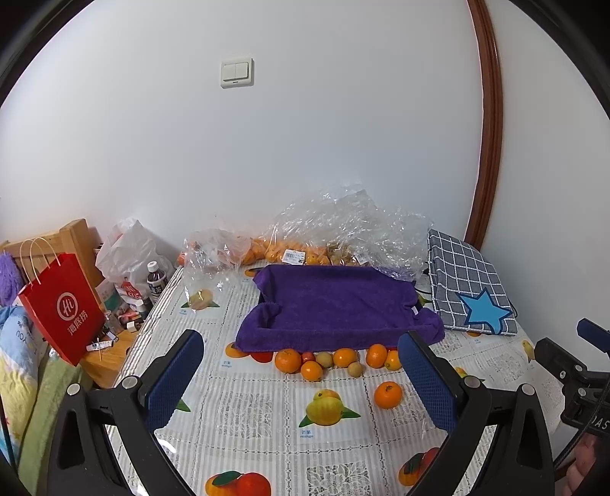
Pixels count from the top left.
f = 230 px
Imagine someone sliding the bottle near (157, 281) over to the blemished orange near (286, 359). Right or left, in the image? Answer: right
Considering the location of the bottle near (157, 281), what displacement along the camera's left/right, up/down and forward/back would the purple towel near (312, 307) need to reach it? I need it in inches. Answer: 16.0 inches left, 1.7 inches up, 2.6 inches forward
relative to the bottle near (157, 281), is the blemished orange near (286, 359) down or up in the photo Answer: down
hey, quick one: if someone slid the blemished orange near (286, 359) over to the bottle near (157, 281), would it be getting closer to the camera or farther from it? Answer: farther
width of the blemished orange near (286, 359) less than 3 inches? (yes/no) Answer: yes
